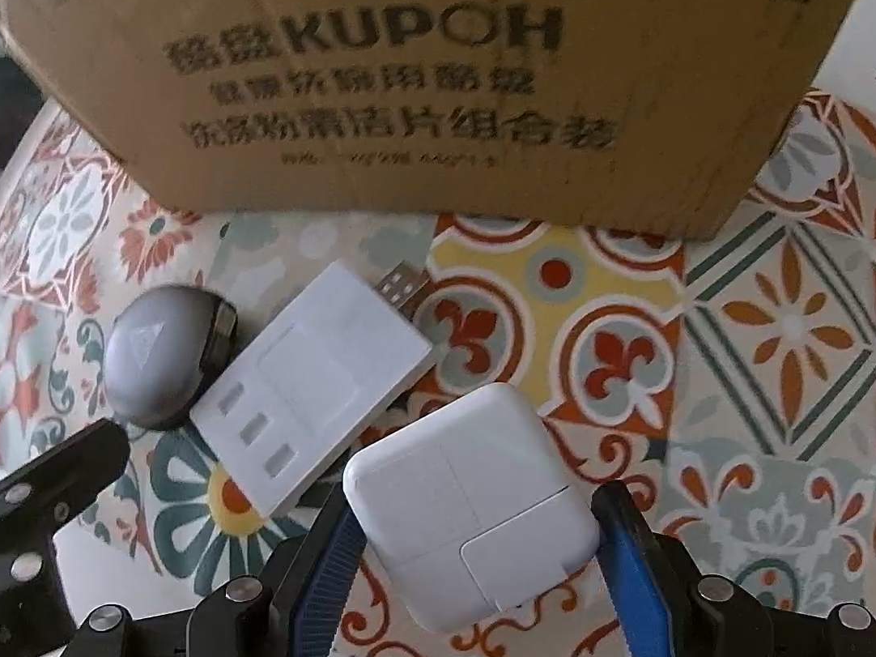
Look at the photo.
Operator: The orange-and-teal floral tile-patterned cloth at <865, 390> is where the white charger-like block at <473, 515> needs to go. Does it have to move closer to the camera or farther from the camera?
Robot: farther
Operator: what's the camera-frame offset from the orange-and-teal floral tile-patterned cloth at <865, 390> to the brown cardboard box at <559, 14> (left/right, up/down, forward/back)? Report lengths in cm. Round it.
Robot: left 13, then up 8, then back 7
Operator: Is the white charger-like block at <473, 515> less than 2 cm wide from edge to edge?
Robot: No.
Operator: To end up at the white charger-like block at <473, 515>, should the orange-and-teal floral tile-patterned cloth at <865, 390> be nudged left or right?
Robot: left
